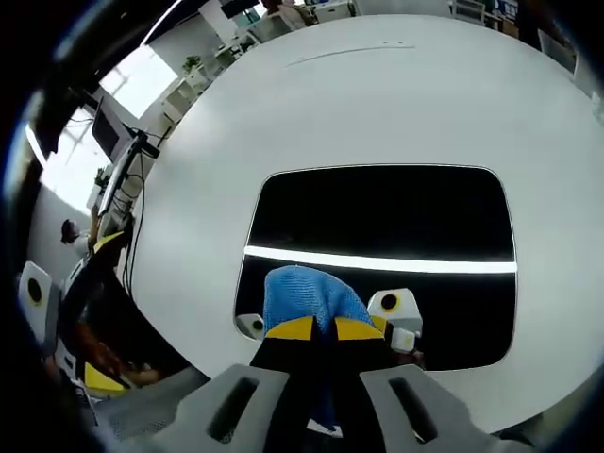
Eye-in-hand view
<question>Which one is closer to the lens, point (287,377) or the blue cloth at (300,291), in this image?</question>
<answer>Point (287,377)</answer>
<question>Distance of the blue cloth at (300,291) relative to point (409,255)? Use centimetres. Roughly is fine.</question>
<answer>8 centimetres</answer>
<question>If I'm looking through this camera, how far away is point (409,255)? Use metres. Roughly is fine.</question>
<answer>0.13 metres</answer>
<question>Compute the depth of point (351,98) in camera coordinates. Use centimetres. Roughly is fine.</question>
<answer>22 centimetres</answer>
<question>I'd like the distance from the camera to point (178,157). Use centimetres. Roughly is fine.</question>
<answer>36 centimetres</answer>
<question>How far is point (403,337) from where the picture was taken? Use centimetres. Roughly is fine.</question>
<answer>11 centimetres</answer>
